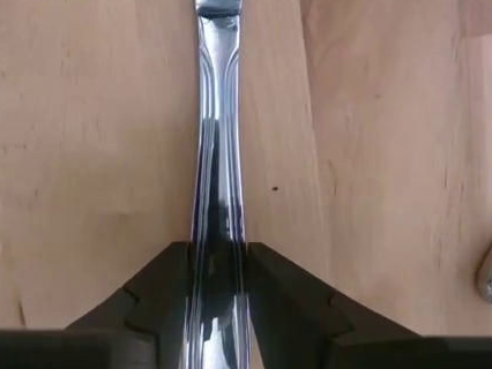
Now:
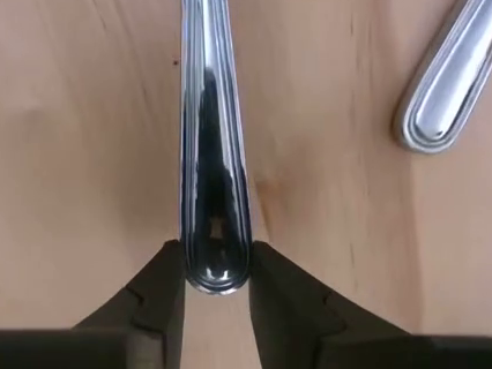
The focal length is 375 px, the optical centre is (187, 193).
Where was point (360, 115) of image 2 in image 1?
[446, 263]
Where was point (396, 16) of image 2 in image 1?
[488, 176]
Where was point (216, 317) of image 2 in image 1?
out of view
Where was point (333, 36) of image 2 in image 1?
[427, 185]
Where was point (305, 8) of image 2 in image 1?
[404, 157]
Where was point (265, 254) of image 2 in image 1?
on the gripper
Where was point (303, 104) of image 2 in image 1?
[391, 245]
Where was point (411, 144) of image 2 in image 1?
out of view
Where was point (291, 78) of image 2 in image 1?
[383, 219]
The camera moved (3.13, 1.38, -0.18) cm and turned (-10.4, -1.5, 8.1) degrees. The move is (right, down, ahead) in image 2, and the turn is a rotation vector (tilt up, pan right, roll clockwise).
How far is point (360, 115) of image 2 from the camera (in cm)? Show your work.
Match in image 1: (446, 263)
Lens distortion: small
Without the rotation = (446, 263) rotated by (10.4, 1.5, -8.1) degrees = (461, 157)
Parallax in x = 461 − 360 = 101 px
Pixels from centre = 461 − 187 = 274 px
Depth = (focal length × move right − pixels from centre × move ahead) / parallax = (375 × 3.13 − 274 × (-0.18)) / 101 = (1173.75 − (-49.32)) / 101 = 1223.07 / 101 = 12.1 cm
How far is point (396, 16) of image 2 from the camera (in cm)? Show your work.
Match in image 1: (488, 176)
Lens distortion: small
Without the rotation = (488, 176) rotated by (10.4, 1.5, -8.1) degrees = (505, 59)
Parallax in x = 505 − 396 = 109 px
Pixels from centre = 505 − 187 = 318 px
Depth = (focal length × move right − pixels from centre × move ahead) / parallax = (375 × 3.13 − 318 × (-0.18)) / 109 = (1173.75 − (-57.24)) / 109 = 1230.99 / 109 = 11.3 cm
